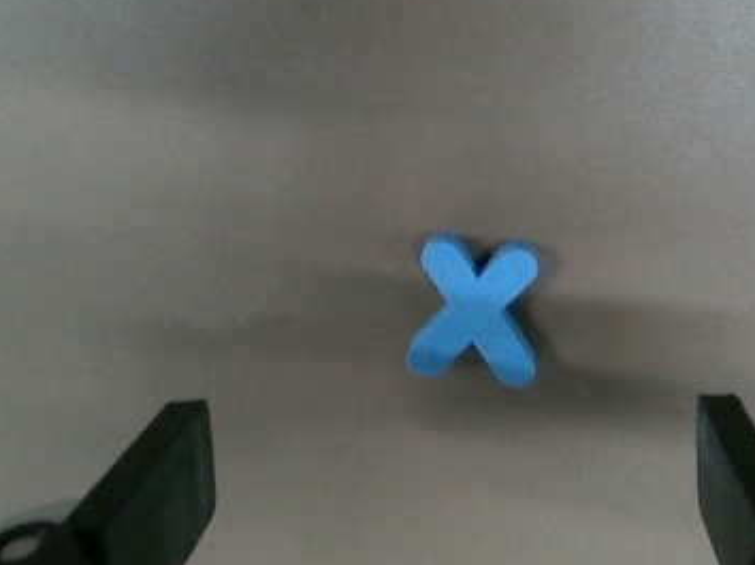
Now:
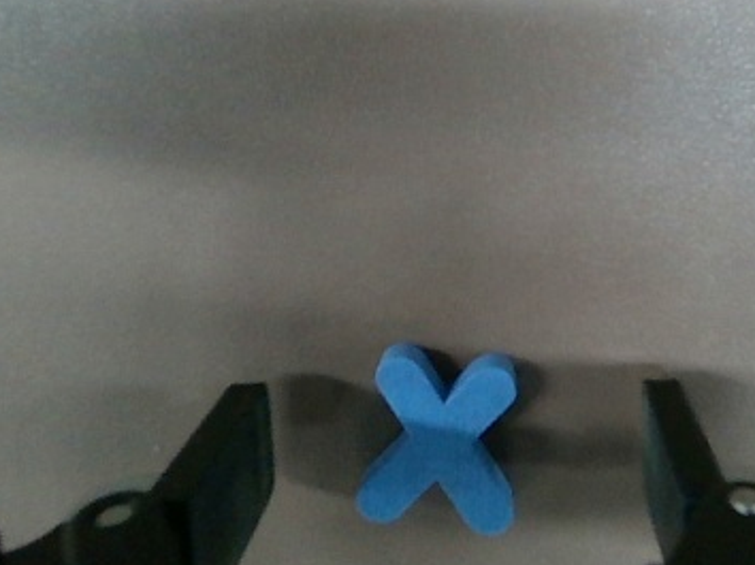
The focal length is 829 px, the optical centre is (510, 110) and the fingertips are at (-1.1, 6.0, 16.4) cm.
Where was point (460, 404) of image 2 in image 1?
[491, 280]
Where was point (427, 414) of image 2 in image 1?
[465, 289]
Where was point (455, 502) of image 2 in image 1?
[487, 359]
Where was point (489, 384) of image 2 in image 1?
[515, 265]
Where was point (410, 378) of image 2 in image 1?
[450, 259]
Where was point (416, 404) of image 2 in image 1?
[455, 280]
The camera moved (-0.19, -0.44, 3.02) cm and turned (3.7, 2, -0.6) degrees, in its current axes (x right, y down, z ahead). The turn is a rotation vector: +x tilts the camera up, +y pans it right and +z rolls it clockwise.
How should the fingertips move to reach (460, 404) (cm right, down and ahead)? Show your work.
In image 1: (491, 280)
Lens distortion: small
With the camera's turn undone = (491, 280) rotated by (-3.7, -2, 0.6) degrees = (459, 337)
Disparity in y = 337 - 404 = -67 px
Pixels from centre = 337 - 110 = 227 px
Depth = (focal length · move down - pixels from centre · move ahead) / disparity = (829 · (-0.44) - 227 · 3.02) / (-67) = (-364.76 - 685.54) / (-67) = -1050.3 / (-67) = 15.7 cm
Right of the camera = (x - centre x) · depth / focal length = (460 - 510) · 15.7 / 829 = -0.9 cm
Down from the camera = (y - centre y) · depth / focal length = (404 - 110) · 15.7 / 829 = 5.6 cm
Offset = (right, down, depth) - fingertips = (-0.9, 5.6, 15.7) - (-1.1, 6.0, 16.4) = (0.2, -0.4, -0.7) cm
Would the fingertips close on that exact spot? yes
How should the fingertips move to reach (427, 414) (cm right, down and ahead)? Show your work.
In image 1: (465, 289)
Lens distortion: small
With the camera's turn undone = (465, 289) rotated by (-3.7, -2, 0.6) degrees = (433, 346)
Disparity in y = 346 - 414 = -68 px
Pixels from centre = 346 - 110 = 236 px
Depth = (focal length · move down - pixels from centre · move ahead) / disparity = (829 · (-0.44) - 236 · 3.02) / (-68) = (-364.76 - 712.72) / (-68) = -1077.48 / (-68) = 15.8 cm
Right of the camera = (x - centre x) · depth / focal length = (427 - 510) · 15.8 / 829 = -1.6 cm
Down from the camera = (y - centre y) · depth / focal length = (414 - 110) · 15.8 / 829 = 5.8 cm
Offset = (right, down, depth) - fingertips = (-1.6, 5.8, 15.8) - (-1.1, 6.0, 16.4) = (-0.5, -0.2, -0.6) cm
Would the fingertips close on that exact spot? yes
